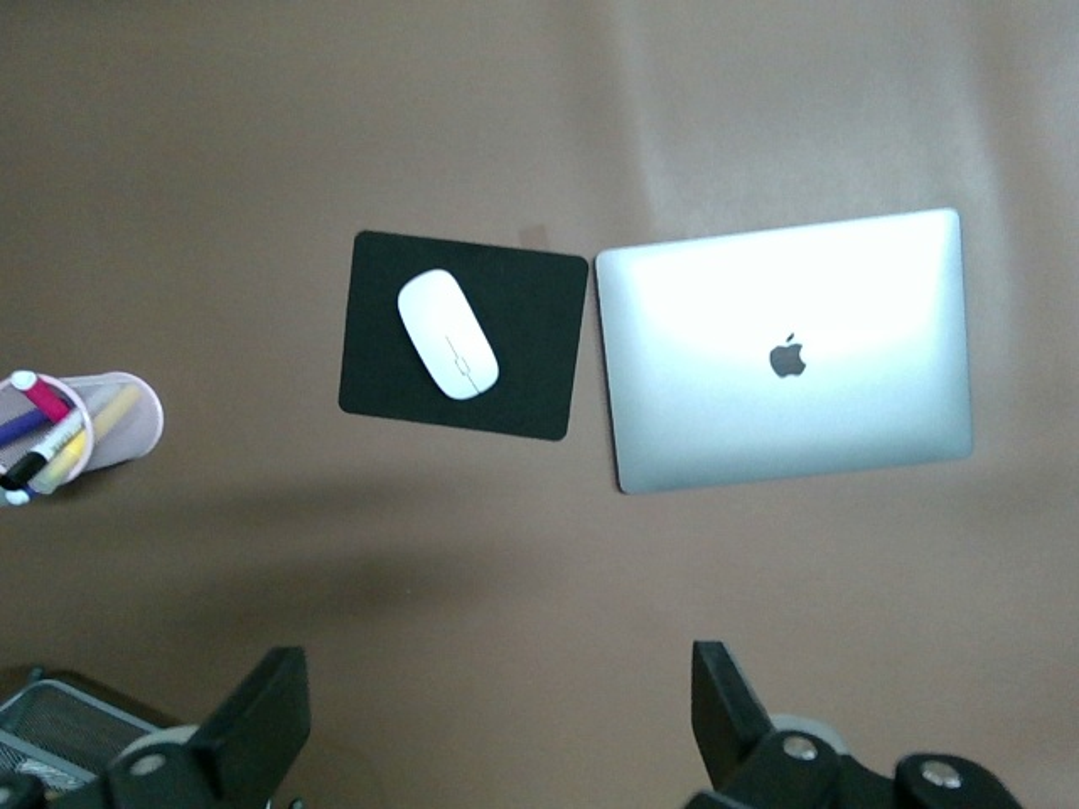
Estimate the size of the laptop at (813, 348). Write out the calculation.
Real size ≈ 30.1 cm
Edge pixels: (607, 372), (964, 332)
Size in pixels = √((964 − 607)² + (372 − 332)²) = 359 px
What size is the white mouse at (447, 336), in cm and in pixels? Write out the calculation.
Real size ≈ 11.3 cm
Edge pixels: (417, 276), (476, 395)
Size in pixels = √((476 − 417)² + (395 − 276)²) = 133 px
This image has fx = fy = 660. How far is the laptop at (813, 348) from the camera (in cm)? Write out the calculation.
Depth = focal length × real size / size in pixels = 660 × 30.1 / 359 = 55.3 cm
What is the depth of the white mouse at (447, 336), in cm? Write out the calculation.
Depth = focal length × real size / size in pixels = 660 × 11.3 / 133 = 56.1 cm
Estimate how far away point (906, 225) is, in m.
0.539
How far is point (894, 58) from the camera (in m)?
0.529
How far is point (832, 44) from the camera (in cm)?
53.1
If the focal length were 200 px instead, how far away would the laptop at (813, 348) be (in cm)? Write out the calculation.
Depth = focal length × real size / size in pixels = 200 × 30.1 / 359 = 16.8 cm
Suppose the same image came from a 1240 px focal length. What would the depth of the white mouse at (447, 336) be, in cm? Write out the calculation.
Depth = focal length × real size / size in pixels = 1240 × 11.3 / 133 = 105.4 cm
